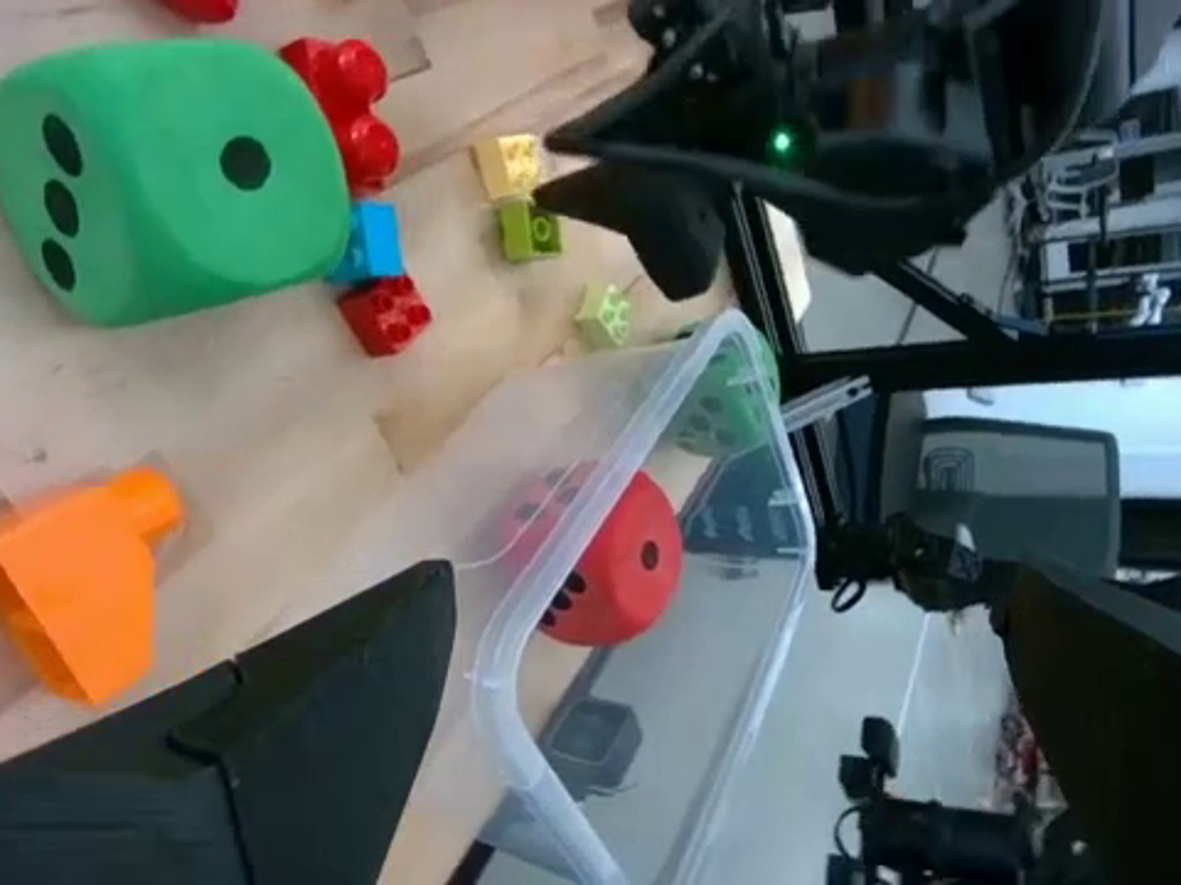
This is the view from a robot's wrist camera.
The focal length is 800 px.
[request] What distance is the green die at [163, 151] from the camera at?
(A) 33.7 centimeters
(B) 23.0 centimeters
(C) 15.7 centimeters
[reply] B
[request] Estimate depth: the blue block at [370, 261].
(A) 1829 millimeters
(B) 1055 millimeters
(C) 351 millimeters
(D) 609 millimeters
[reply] C
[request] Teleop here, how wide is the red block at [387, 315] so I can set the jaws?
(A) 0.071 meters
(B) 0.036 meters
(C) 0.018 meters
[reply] B
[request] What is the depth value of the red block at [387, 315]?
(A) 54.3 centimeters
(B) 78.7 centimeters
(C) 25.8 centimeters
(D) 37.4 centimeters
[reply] D
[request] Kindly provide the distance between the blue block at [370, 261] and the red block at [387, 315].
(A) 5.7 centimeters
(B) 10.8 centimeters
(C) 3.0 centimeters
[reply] C
